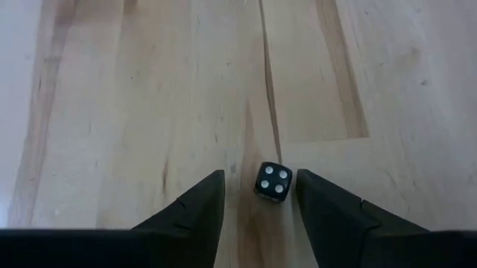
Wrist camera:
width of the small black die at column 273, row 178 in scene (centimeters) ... 1.4
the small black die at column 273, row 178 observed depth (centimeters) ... 10.2
